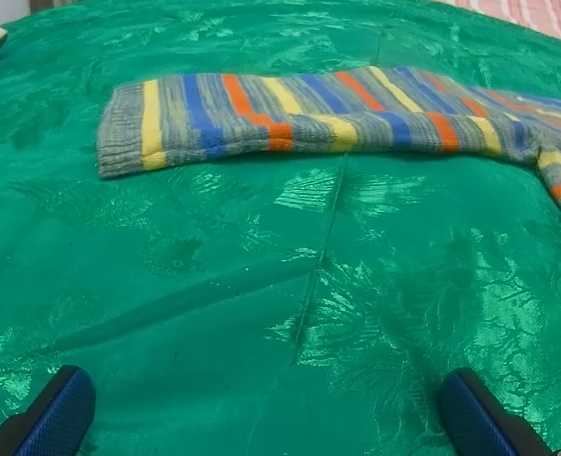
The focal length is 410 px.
Q1. Range to the surface at (146, 362), in centimetres?
A1. 9.9 centimetres

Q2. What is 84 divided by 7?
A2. 84 divided by 7 is 12.

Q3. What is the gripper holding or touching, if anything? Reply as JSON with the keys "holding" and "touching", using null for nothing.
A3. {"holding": null, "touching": null}

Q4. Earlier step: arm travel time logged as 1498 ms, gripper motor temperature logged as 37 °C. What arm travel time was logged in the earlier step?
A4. 1498 ms

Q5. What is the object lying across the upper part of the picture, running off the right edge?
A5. It is a striped knitted piece of clothing with a ribbed cuff.

Q6. Please compare the surface at (321, 389) and the green bedspread at pixel (204, 281) and say which is nearer to the camera.
A6. the surface at (321, 389)

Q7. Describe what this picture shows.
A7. A knitted item with blue, orange, yellow and grey stripes lies on a shiny green cloth, with two dark gripper fingertips at the bottom corners.

